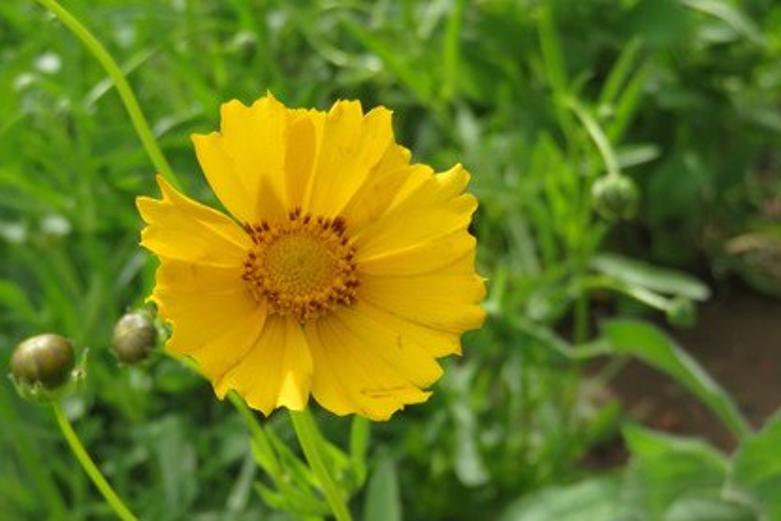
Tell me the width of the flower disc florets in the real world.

0.6 inches

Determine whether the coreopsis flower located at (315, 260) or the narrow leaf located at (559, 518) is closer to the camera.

The coreopsis flower

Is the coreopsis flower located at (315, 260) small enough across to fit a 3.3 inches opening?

Yes

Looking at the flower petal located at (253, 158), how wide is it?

0.6 inches

